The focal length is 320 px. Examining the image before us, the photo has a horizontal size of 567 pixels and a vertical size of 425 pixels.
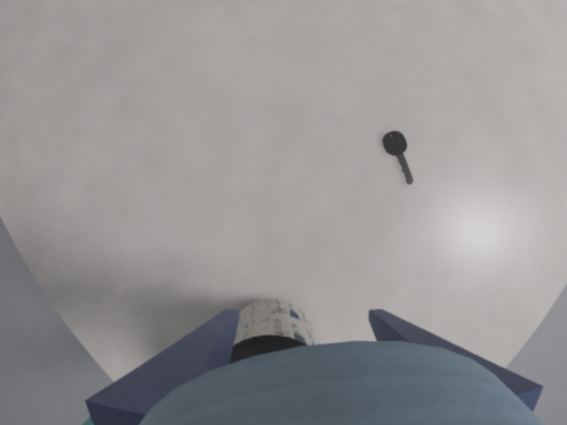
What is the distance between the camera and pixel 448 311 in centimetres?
27.5

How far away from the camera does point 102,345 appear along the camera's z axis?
0.866ft

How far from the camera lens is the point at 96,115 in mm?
278

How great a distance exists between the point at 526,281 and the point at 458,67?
0.25m

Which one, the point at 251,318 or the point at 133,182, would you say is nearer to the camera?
the point at 251,318

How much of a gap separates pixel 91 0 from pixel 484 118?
0.49 meters

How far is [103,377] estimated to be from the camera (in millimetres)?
1119

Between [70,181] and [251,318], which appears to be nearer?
[251,318]

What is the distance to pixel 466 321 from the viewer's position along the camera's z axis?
0.28 meters

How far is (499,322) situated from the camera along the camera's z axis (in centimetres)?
27.5

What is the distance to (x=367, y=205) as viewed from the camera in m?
0.28

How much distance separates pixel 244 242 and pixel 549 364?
190.5 cm

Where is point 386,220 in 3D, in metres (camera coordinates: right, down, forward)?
(0.093, 0.007, 0.279)

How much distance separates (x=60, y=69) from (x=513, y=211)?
20.98 inches

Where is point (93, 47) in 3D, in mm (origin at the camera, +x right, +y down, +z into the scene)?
(-214, -187, 283)

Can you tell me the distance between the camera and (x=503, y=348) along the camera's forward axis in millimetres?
274

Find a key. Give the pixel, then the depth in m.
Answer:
[397, 150], 0.280 m

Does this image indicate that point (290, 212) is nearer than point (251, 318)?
No
